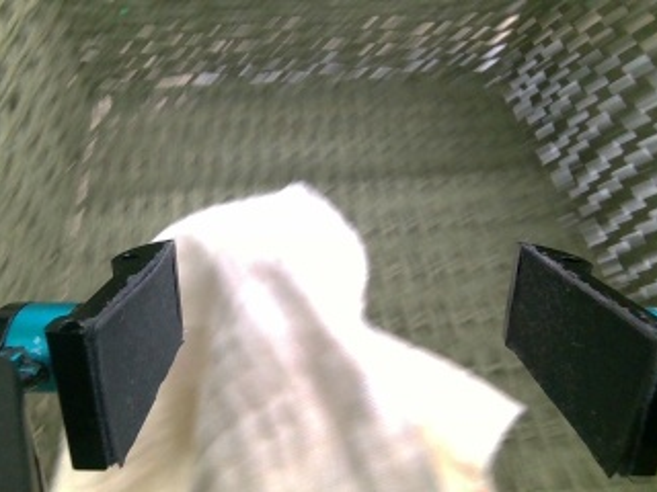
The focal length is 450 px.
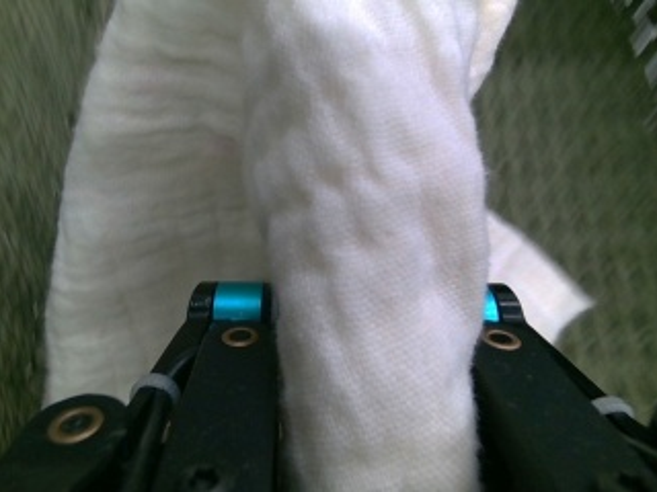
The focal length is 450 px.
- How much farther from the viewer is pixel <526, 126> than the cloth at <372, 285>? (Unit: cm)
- The gap is 13.0 centimetres.
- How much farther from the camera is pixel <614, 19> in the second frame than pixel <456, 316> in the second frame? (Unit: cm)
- Roughly 15.3 centimetres farther from the camera.
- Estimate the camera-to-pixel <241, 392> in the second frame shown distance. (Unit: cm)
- It's 6.3 centimetres away.
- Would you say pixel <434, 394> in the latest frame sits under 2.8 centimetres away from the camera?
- no
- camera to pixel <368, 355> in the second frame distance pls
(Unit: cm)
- About 6.2 centimetres from the camera.
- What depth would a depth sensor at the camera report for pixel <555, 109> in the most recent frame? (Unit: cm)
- Estimated at 19.9 centimetres.
